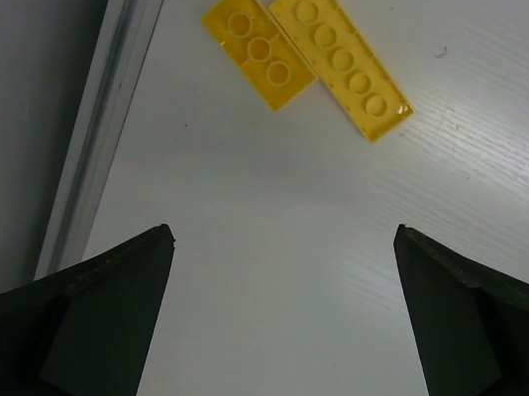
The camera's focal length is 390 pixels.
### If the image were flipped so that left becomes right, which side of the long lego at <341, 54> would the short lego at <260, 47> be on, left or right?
Right.

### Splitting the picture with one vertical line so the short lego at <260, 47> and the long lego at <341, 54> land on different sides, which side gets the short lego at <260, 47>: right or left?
Left.

